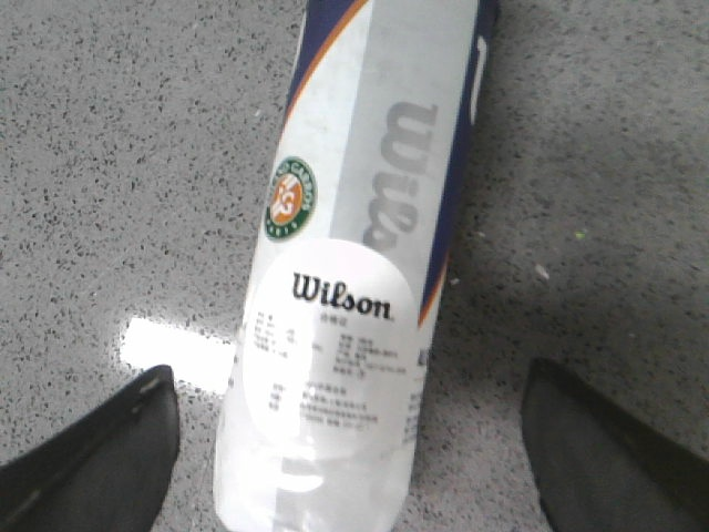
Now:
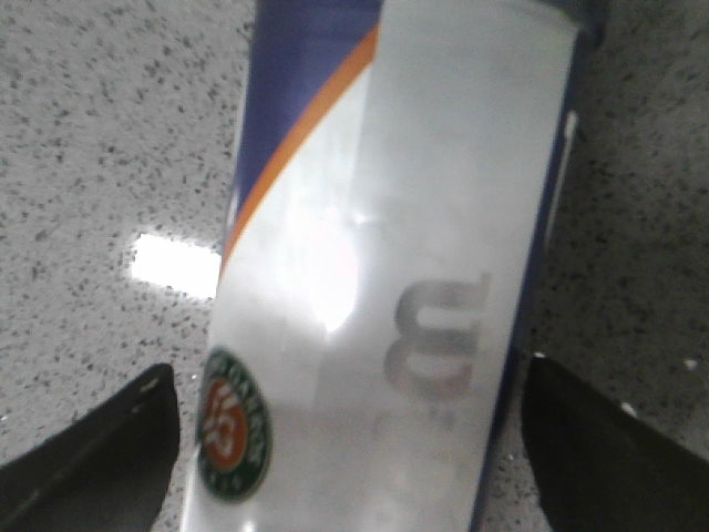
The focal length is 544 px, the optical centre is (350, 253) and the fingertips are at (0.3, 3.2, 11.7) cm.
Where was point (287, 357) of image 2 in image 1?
[327, 148]
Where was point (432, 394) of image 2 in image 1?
[408, 166]
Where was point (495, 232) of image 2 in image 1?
[440, 84]
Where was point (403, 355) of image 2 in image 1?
[390, 142]
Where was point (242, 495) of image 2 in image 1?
[297, 231]
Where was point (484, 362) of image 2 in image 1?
[436, 155]
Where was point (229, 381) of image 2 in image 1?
[291, 172]
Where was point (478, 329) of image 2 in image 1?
[430, 136]
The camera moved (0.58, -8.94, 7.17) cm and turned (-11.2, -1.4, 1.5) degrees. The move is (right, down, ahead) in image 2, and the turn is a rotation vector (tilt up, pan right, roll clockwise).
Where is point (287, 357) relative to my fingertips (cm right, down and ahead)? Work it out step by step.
In image 1: (327, 148)
Lens distortion: small
Without the rotation = (327, 148) rotated by (11.2, 1.4, -1.5) degrees = (335, 32)
Parallax in y = 32 - 357 = -325 px
Pixels from centre = 32 - 253 = -221 px
Depth = (focal length * move down - pixels from centre * move ahead) / parallax = (544 * (-8.94) - (-221) * 7.17) / (-325) = (-4863.36 - (-1584.57)) / (-325) = -3278.79 / (-325) = 10.1 cm
Right of the camera = (x - centre x) * depth / focal length = (287 - 350) * 10.1 / 544 = -1.2 cm
Down from the camera = (y - centre y) * depth / focal length = (357 - 253) * 10.1 / 544 = 1.9 cm
From the fingertips = (right, down, depth) - fingertips = (-1.2, 1.9, 10.1) - (0.3, 3.2, 11.7) = (-1.5, -1.3, -1.6) cm
Between the fingers? maybe
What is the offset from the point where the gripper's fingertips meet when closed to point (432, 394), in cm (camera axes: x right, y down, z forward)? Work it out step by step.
In image 1: (408, 166)
Lens distortion: small
Without the rotation = (408, 166) rotated by (11.2, 1.4, -1.5) degrees = (421, 50)
Parallax in y = 50 - 394 = -344 px
Pixels from centre = 50 - 253 = -203 px
Depth = (focal length * move down - pixels from centre * move ahead) / parallax = (544 * (-8.94) - (-203) * 7.17) / (-344) = (-4863.36 - (-1455.51)) / (-344) = -3407.85 / (-344) = 9.9 cm
Right of the camera = (x - centre x) * depth / focal length = (432 - 350) * 9.9 / 544 = 1.5 cm
Down from the camera = (y - centre y) * depth / focal length = (394 - 253) * 9.9 / 544 = 2.6 cm
From the fingertips = (right, down, depth) - fingertips = (1.5, 2.6, 9.9) - (0.3, 3.2, 11.7) = (1.2, -0.6, -1.8) cm
Between the fingers? maybe
